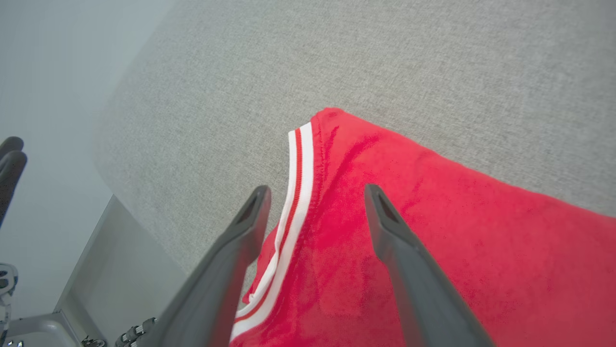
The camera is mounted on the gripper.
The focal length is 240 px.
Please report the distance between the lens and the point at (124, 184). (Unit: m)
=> Around 0.304 m.
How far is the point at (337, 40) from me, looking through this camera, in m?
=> Around 0.220 m.
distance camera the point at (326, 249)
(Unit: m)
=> Around 0.153 m.
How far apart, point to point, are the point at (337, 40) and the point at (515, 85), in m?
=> Around 0.146 m.
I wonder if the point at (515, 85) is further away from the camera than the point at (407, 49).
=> No.
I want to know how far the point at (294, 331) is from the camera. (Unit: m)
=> Around 0.152 m.
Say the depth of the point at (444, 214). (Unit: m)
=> Around 0.136 m.
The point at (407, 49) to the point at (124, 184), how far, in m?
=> Around 0.358 m.
